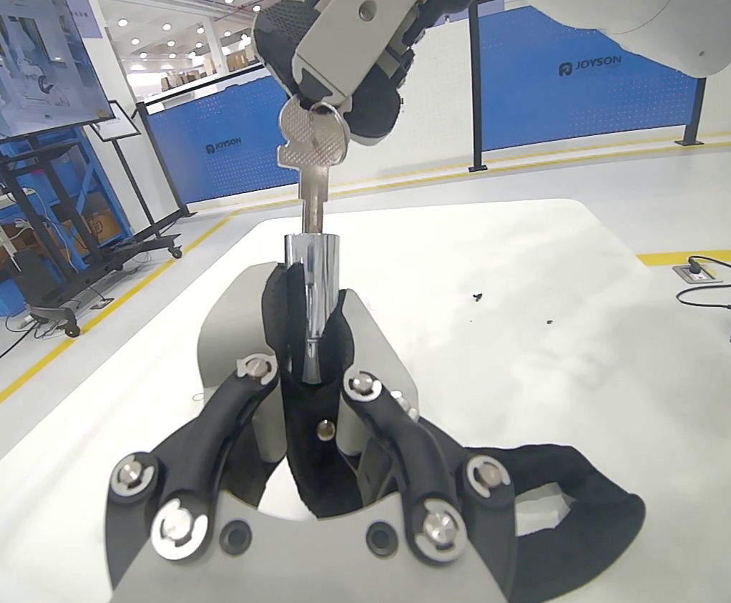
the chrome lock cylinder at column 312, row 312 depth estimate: 10.6 centimetres
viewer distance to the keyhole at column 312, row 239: 10.6 centimetres
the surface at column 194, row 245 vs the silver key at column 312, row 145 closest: the silver key at column 312, row 145
